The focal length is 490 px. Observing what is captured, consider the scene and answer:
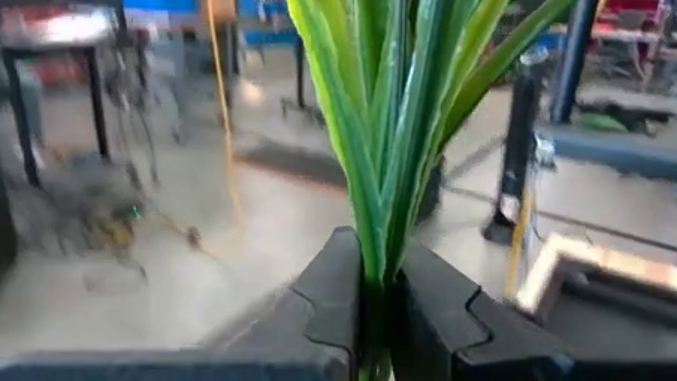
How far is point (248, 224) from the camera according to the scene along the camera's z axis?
8.891 ft

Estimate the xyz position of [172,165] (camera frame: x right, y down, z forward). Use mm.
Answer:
(-1205, -187, 3476)

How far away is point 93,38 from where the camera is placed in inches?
99.07

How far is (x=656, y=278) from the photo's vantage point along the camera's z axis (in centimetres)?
76.3

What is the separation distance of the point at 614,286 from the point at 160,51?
13.270ft

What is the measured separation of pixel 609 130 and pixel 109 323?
1.837 metres

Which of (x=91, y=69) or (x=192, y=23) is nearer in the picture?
(x=91, y=69)

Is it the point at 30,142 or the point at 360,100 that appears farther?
the point at 30,142

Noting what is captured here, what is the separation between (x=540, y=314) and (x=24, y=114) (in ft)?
9.962

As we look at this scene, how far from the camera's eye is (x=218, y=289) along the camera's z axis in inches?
84.74

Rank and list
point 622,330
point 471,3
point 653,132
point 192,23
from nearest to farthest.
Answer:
point 471,3
point 622,330
point 653,132
point 192,23

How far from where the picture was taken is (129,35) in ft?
9.676

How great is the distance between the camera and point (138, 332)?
186.9 centimetres

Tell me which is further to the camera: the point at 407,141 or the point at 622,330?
the point at 622,330

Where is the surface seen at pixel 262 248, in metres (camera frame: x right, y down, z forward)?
(-0.390, 0.293, 2.476)

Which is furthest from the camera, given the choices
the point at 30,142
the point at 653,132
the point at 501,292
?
the point at 30,142

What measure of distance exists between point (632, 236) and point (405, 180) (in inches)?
118.28

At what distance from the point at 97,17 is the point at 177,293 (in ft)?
5.595

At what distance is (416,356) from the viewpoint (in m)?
0.073

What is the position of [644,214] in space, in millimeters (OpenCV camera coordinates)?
(1795, 137, 2874)

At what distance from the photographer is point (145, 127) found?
4.148 meters

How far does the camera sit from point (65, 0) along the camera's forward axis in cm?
257.8

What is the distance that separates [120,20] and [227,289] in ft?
5.778
